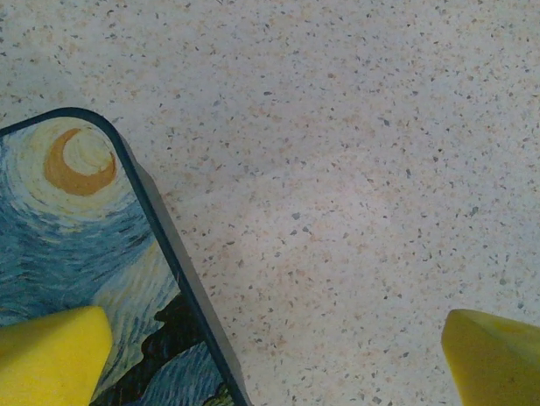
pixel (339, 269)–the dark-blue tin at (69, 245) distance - 13.2 cm
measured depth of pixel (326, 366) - 17.7 cm
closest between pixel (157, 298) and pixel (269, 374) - pixel (157, 298)
